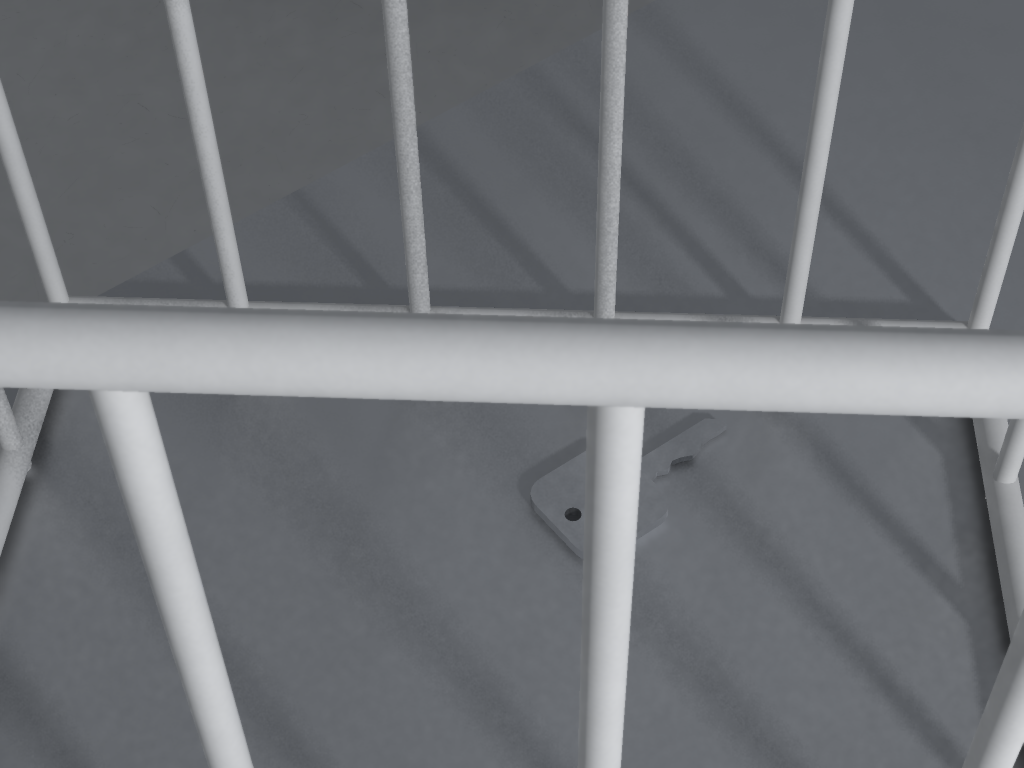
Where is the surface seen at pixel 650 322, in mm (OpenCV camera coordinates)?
(13, -6, 148)

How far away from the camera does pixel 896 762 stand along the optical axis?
0.346 meters

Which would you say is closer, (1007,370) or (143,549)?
(1007,370)

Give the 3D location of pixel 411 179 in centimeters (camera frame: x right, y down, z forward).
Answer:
(-2.4, -4.8, 38.6)

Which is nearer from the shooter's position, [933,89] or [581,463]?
[581,463]

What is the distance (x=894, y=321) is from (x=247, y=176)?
1325 mm

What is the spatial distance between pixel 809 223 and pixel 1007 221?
0.046 m

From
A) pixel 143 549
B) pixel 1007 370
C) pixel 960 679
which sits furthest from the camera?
pixel 960 679

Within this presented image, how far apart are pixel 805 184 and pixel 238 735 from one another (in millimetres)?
224

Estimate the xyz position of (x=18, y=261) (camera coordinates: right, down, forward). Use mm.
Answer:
(-482, -120, 1599)

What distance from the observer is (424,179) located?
0.471 meters

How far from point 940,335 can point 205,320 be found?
0.066 m

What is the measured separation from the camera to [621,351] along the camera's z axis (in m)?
0.146

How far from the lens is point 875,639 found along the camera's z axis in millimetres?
366

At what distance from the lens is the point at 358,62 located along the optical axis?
5.897 ft

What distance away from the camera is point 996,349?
145mm

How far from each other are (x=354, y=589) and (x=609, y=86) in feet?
0.420

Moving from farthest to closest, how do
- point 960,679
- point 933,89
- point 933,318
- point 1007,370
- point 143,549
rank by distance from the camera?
point 933,89
point 933,318
point 960,679
point 143,549
point 1007,370

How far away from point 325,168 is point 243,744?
150.8cm

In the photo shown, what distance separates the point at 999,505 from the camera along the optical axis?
1.246 feet

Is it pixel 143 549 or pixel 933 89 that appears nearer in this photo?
pixel 143 549

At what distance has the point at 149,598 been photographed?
37.7 cm

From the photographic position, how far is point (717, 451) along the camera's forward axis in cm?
40.3
